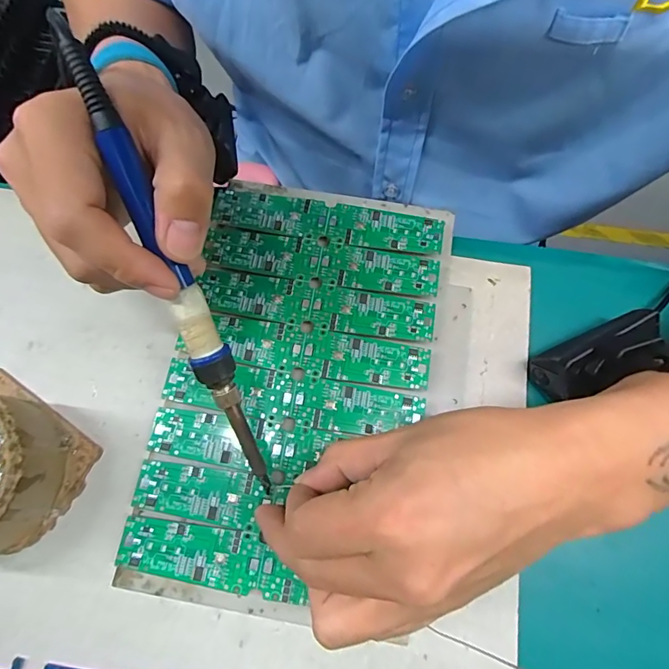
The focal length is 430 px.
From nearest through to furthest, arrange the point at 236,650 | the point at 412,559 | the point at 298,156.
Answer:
the point at 412,559 < the point at 236,650 < the point at 298,156

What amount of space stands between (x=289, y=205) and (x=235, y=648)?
0.254 meters

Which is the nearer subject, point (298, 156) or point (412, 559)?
point (412, 559)

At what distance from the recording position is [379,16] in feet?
0.778

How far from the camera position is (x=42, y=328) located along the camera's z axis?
0.268 m

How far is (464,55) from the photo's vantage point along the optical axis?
0.241 m

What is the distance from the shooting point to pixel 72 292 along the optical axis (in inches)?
10.85

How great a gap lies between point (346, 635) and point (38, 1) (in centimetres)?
87.9

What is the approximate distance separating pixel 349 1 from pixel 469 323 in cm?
19.3

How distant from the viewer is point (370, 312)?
10.27 inches

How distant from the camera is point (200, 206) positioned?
0.176 m

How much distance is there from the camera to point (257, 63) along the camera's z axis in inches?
11.52

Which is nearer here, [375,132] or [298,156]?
[375,132]

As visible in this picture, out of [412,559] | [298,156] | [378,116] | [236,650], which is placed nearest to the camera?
[412,559]

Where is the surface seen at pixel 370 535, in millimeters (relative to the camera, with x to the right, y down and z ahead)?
(13, 73, 155)

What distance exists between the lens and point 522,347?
26.2cm

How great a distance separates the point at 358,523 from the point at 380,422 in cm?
8.7

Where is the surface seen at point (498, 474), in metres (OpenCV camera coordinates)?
(0.063, 0.054, 0.165)

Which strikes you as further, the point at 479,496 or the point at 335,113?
the point at 335,113

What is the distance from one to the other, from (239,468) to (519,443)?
0.471ft

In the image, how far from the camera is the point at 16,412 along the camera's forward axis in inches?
8.50

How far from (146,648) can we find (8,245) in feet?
0.852

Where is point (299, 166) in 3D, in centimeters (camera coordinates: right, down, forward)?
(-3.1, -15.1, 38.6)
